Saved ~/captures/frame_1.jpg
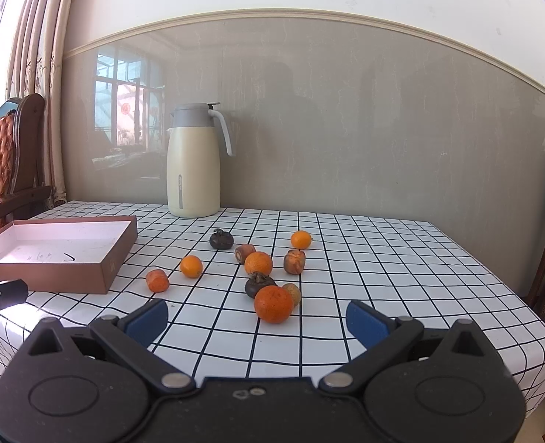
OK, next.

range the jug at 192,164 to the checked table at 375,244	0.430 meters
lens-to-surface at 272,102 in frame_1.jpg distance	0.673 meters
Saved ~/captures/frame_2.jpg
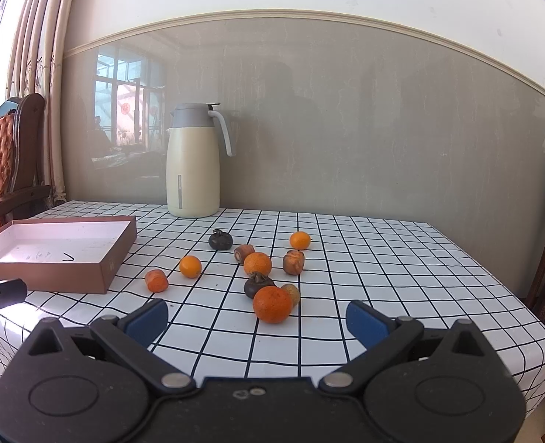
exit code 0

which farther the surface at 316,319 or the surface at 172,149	The surface at 172,149
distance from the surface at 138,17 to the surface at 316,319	0.958 meters
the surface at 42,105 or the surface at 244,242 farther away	The surface at 42,105
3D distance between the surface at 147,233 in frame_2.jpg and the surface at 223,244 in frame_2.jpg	0.187 meters
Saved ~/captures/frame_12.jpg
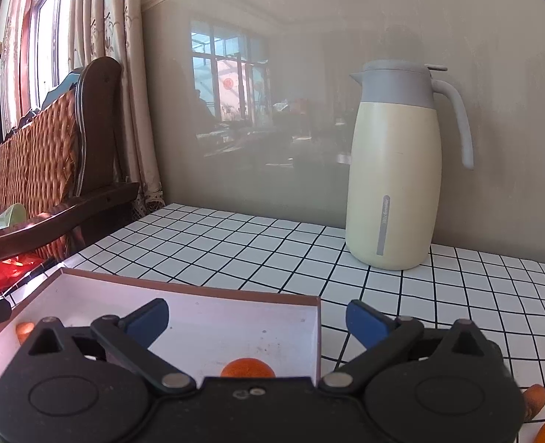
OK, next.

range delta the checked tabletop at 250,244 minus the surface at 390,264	0.094 meters
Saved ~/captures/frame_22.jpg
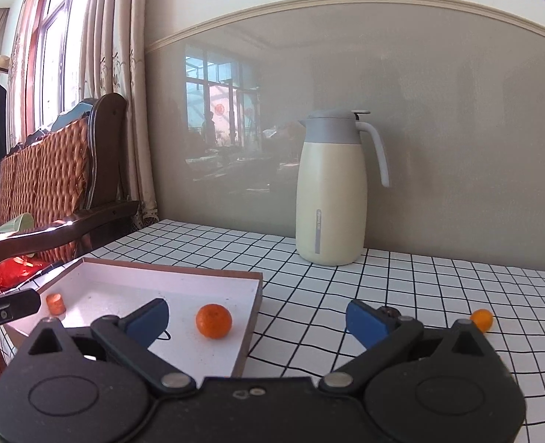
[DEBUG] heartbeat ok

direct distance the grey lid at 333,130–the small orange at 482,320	0.362 meters
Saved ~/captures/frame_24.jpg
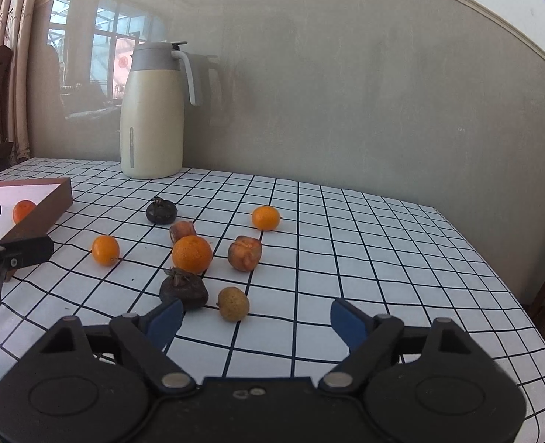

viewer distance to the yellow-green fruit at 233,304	0.206 meters
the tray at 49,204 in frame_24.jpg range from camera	0.287 meters
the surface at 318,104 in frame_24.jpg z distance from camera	0.537 meters
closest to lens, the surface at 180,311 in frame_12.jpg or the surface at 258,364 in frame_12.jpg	The surface at 258,364 in frame_12.jpg
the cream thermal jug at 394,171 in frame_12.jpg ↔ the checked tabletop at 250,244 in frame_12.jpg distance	0.243 meters
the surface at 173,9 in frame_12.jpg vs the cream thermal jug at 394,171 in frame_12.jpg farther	The surface at 173,9 in frame_12.jpg
